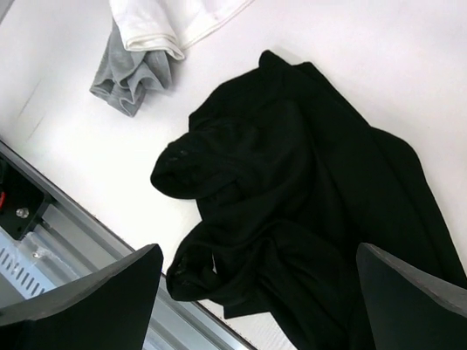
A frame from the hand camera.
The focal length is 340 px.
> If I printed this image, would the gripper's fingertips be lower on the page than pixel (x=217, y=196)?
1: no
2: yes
2: yes
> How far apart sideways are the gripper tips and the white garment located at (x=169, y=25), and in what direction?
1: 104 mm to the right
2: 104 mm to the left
2: 104 mm to the left
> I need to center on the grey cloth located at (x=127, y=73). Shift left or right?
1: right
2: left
2: left
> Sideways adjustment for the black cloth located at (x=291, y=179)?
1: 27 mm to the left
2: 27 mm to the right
2: 27 mm to the right
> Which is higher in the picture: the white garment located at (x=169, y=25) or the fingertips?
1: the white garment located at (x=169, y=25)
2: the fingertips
1: the white garment located at (x=169, y=25)
